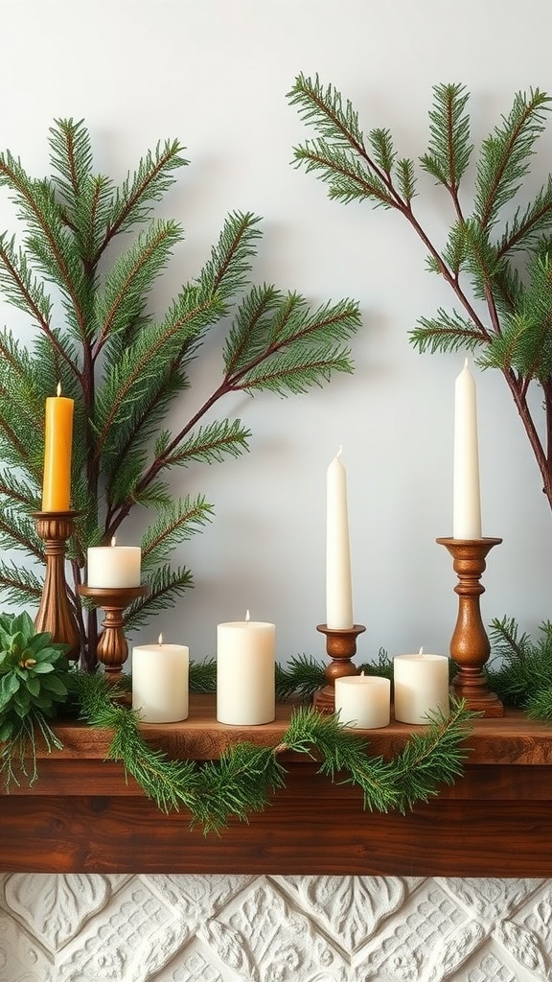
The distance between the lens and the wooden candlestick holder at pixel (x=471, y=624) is 1.7 m.
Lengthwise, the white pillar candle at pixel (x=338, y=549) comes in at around 0.2 m.
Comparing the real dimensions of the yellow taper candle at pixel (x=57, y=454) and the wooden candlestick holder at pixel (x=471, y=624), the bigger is the wooden candlestick holder.
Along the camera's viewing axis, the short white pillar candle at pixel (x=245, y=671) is 1.6 m out.
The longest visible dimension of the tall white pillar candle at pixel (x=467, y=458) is 0.2 m.
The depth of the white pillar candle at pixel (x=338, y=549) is 1.7 m.
